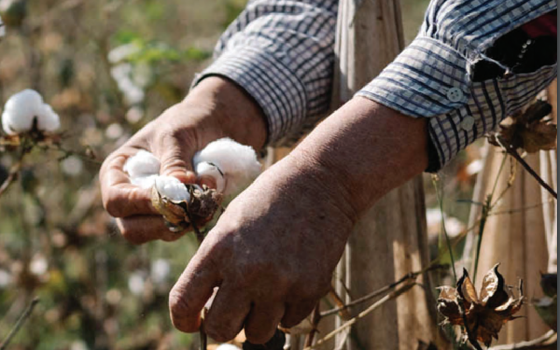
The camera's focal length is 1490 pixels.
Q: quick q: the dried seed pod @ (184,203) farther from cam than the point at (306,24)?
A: No.
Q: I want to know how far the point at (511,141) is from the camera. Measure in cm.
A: 111.6
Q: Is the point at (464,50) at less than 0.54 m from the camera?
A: No.
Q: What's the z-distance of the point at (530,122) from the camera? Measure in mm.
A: 1105
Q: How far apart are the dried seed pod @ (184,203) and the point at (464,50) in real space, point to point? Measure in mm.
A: 219
